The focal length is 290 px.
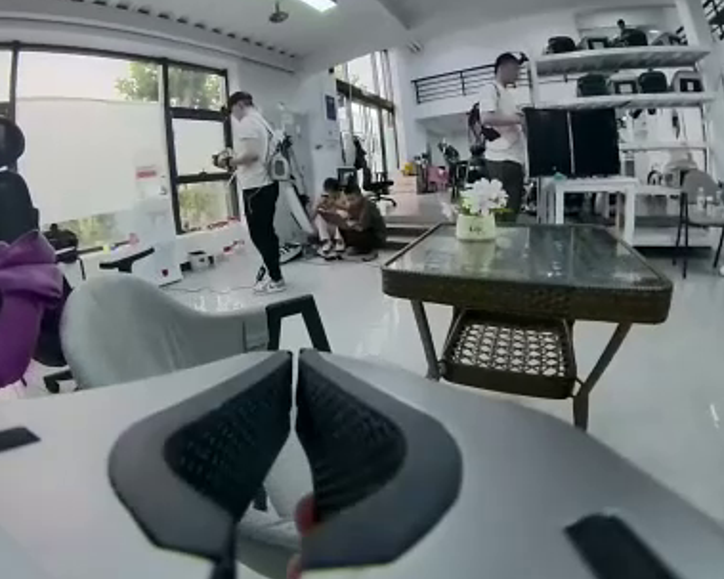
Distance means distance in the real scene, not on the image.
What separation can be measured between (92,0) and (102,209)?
2.183 meters

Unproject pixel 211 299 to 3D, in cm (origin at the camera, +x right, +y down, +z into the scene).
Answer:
(-123.4, 12.5, 222.6)

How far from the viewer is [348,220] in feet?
9.085

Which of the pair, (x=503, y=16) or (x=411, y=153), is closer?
(x=503, y=16)

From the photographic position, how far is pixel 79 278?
1891mm

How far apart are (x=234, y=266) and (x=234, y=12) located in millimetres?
2914

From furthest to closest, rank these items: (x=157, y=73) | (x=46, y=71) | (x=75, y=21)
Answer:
1. (x=157, y=73)
2. (x=46, y=71)
3. (x=75, y=21)

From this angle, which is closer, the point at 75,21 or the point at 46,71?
the point at 75,21

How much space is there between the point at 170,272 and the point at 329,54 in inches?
143.37

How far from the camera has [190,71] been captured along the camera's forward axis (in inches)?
98.36

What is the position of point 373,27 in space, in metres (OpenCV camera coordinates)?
(0.315, -3.358, 2.836)

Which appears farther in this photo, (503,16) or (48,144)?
(503,16)

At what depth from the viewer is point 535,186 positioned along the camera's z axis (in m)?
3.145

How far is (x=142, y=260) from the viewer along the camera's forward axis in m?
2.164

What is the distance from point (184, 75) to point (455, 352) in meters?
3.977

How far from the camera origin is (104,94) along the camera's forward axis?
71.44 inches

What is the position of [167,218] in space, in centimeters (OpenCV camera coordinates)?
(-182.5, -59.4, 227.3)

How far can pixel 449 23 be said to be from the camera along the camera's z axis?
2536 mm

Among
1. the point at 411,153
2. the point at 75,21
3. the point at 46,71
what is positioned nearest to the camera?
the point at 75,21

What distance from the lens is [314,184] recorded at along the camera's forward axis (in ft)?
12.865

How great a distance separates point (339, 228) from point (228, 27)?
2.823 metres

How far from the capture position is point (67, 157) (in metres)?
1.748

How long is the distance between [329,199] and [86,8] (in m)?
3.198
